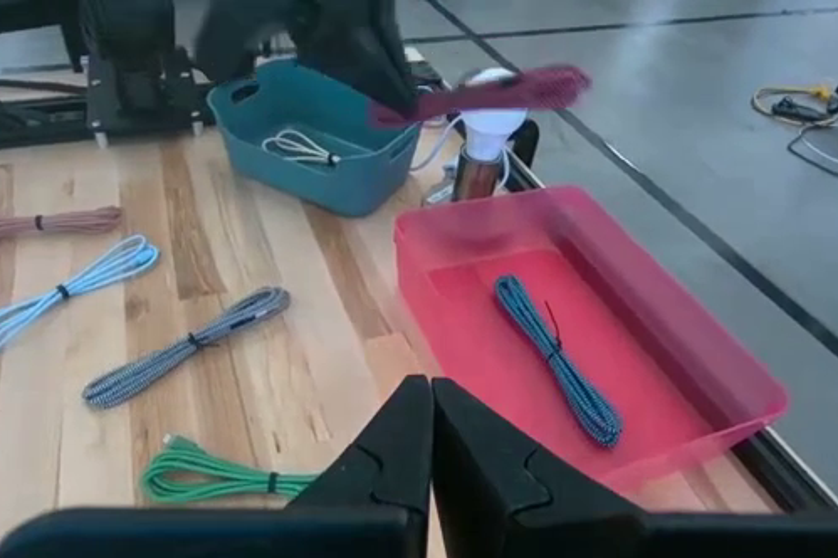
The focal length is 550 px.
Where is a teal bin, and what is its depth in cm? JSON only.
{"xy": [298, 100], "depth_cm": 63.7}
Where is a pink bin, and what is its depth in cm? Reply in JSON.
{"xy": [692, 392], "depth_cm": 40.4}
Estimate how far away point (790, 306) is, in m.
1.826
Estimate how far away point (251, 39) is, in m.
0.297
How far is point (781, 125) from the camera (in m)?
2.750
